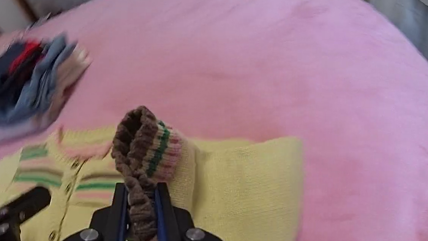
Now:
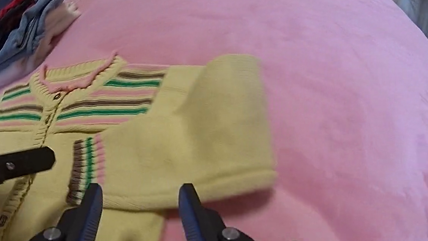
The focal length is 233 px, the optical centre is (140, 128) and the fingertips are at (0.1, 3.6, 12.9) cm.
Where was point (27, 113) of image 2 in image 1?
[46, 177]
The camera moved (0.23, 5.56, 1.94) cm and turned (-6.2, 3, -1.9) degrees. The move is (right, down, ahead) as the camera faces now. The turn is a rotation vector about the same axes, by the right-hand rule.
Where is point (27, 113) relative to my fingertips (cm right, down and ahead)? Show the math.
In image 1: (46, 177)
Lens distortion: too large to triangulate
Estimated depth ≈ 30.9 cm
Right of the camera ≈ -16.3 cm
Down from the camera ≈ -2.2 cm
From the fingertips = (right, down, depth) - fingertips = (-16.3, -2.2, 30.9) - (0.1, 3.6, 12.9) = (-16.4, -5.8, 18.0) cm
Between the fingers? no
